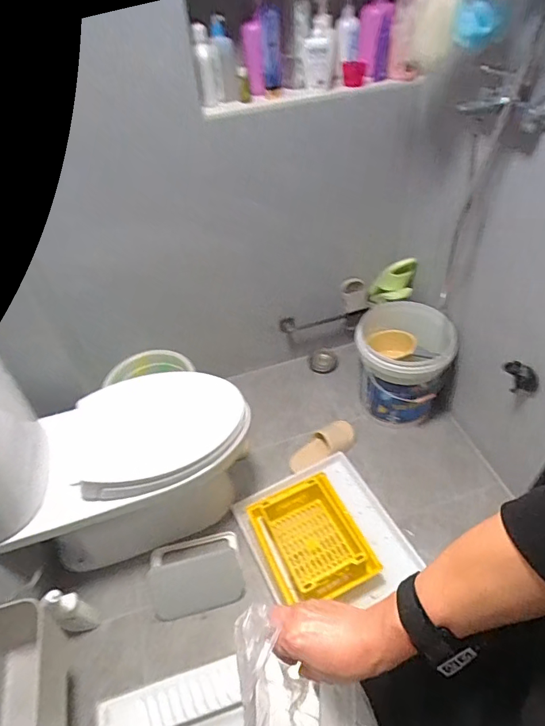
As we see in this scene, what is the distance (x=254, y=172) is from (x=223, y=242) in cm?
29.1

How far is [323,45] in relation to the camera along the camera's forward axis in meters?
1.120

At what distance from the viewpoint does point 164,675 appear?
1.109m

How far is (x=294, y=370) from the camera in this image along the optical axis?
175.4 cm

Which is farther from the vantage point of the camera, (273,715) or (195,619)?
(195,619)

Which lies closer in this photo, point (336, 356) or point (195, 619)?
point (195, 619)

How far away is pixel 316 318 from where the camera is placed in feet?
5.500

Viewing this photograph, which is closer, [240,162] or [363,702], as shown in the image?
[363,702]

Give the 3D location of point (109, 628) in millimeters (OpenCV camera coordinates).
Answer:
(-424, 692, 1140)

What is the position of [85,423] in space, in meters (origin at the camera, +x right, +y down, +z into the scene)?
(-0.502, 0.161, 1.174)

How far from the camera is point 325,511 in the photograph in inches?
51.96

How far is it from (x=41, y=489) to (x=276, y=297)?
98.1cm

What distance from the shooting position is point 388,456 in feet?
4.696

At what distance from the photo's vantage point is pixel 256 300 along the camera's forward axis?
1651mm

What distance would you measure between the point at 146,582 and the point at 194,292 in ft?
3.298

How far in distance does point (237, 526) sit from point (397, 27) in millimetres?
1388

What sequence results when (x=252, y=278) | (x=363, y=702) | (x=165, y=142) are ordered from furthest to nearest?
(x=252, y=278), (x=165, y=142), (x=363, y=702)

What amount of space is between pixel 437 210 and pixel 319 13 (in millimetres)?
612

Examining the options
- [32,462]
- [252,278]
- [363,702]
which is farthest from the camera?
[252,278]

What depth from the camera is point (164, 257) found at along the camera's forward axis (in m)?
1.614

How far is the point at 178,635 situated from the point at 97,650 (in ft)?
0.659

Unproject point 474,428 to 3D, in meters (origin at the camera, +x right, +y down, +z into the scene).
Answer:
(0.645, 0.209, 1.402)

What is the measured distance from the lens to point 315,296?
1628 millimetres
